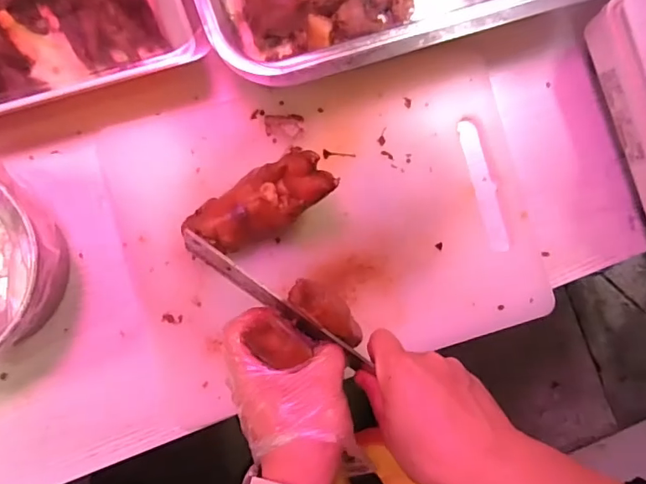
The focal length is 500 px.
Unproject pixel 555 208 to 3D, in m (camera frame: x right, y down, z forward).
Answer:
(0.248, -0.036, 0.520)

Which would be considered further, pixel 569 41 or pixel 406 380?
pixel 569 41

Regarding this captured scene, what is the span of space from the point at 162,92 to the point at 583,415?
1404 millimetres

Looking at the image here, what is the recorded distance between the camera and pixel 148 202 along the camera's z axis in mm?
498

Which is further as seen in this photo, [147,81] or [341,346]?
[147,81]

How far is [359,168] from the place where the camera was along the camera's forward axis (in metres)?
0.51

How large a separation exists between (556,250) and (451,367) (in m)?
0.25

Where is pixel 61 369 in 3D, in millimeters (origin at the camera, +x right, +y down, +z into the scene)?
(-252, 124, 497)

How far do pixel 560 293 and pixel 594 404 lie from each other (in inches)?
12.75

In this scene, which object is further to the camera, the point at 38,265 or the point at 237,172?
the point at 237,172

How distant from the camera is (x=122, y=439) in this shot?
493 mm

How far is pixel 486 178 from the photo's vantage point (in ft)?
1.72

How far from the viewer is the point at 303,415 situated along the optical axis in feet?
1.08

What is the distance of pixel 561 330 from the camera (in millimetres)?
1395

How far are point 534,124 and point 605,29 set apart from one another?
108 mm

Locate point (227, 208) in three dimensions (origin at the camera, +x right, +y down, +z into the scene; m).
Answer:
(-0.085, -0.031, 0.454)

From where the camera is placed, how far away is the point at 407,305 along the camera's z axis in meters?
0.51

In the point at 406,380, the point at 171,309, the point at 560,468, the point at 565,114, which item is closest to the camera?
the point at 560,468

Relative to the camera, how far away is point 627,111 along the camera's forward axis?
0.48 metres

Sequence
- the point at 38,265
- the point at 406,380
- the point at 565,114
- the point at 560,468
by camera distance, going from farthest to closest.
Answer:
the point at 565,114
the point at 38,265
the point at 406,380
the point at 560,468

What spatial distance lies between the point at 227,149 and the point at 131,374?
239 millimetres

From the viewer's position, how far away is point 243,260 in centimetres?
48.4

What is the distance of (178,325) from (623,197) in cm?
48.5
